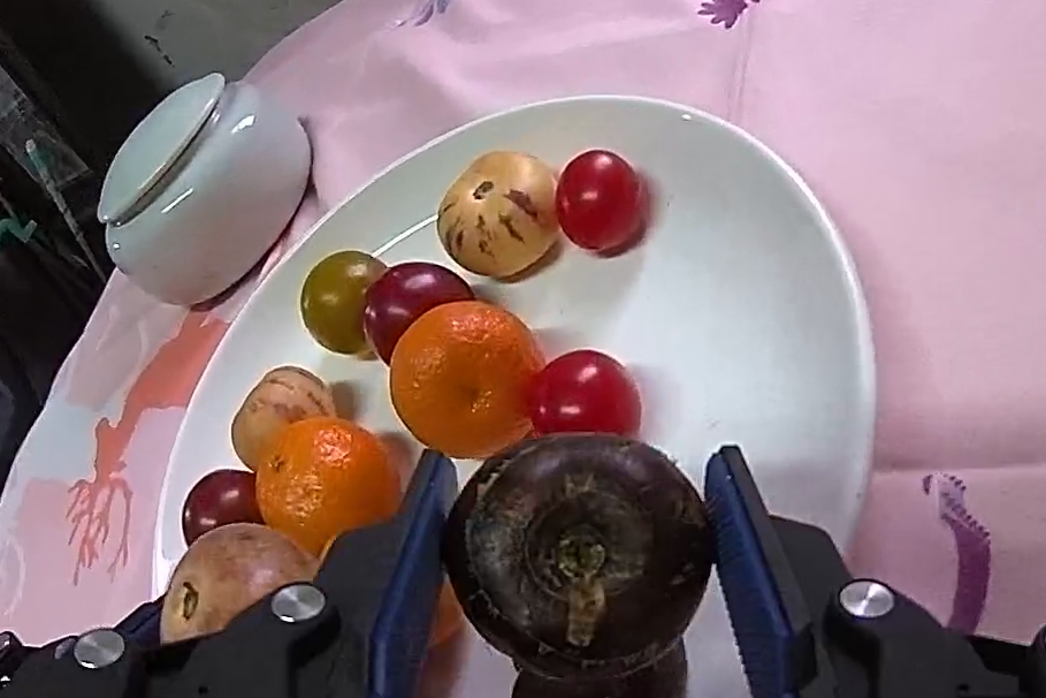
(1) Ranking the red fruit seen at (596, 188) and the pale ceramic jar seen at (213, 172) by distance from the camera, which comes out farther?
Solution: pale ceramic jar
(2) Let's figure out how wide the red fruit seen at (596, 188) is. Answer in inches. Round it.
Solution: 1
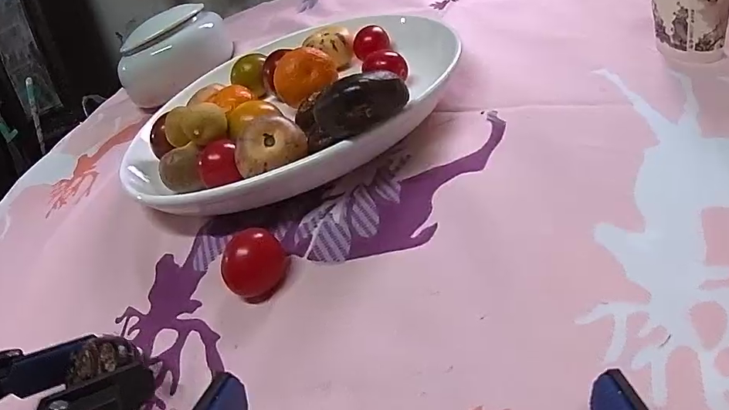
(3) Ranking the red tomato seen at (254, 258) and the white plate by distance from the camera, which comes out farther?
Solution: white plate
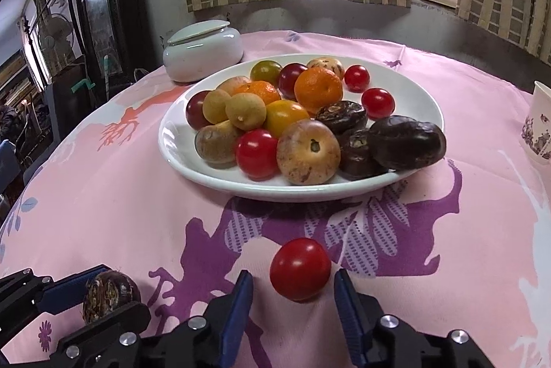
(4) Ranking the white plate and the red cherry tomato seen at (300, 267) by distance from the camera, which comes out farther?
Solution: white plate
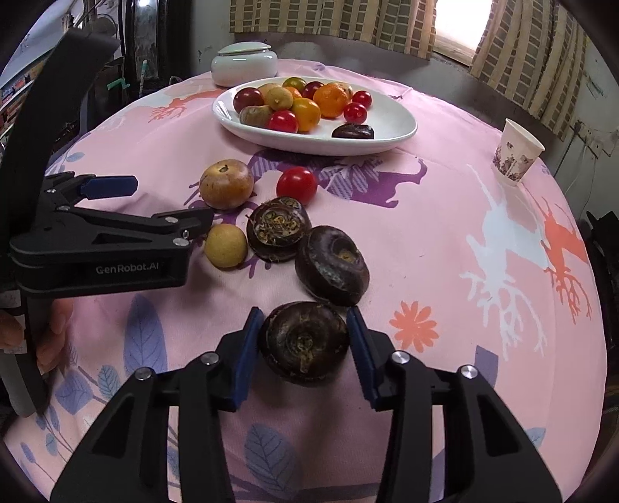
(5) Ranking the dark brown chestnut-like fruit seen at (329, 264) and the red fruit seen at (282, 121) by distance from the camera, which comes out farther?
Solution: red fruit
